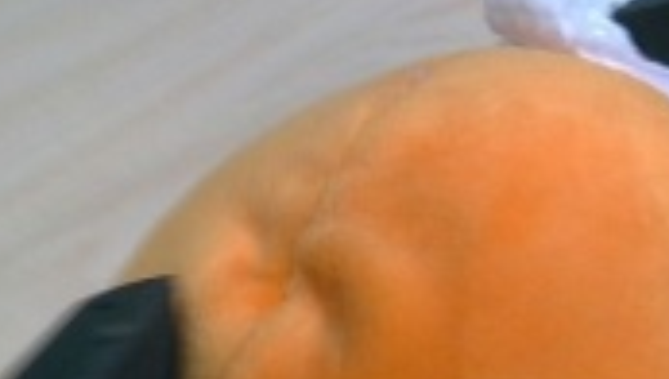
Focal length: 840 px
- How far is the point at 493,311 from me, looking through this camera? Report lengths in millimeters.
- Approximately 84 millimeters
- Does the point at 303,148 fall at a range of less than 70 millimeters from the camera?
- No
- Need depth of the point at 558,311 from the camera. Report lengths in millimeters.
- Approximately 84 millimeters
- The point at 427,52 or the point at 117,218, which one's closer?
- The point at 117,218
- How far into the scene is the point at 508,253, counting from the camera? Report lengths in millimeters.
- Approximately 86 millimeters
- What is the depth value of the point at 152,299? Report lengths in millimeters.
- Approximately 88 millimeters
